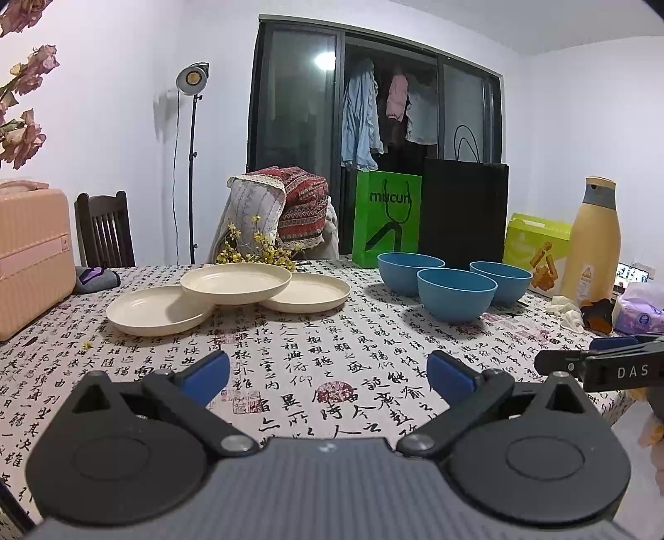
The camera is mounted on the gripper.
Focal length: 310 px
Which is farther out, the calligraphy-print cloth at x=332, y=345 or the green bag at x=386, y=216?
The green bag

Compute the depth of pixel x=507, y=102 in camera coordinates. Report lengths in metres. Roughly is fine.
Around 2.47 metres

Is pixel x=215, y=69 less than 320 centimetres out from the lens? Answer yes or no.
Yes

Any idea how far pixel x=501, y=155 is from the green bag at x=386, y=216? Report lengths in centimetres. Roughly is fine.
Around 262 centimetres

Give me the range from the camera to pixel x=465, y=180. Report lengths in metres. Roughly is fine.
Around 0.82 metres

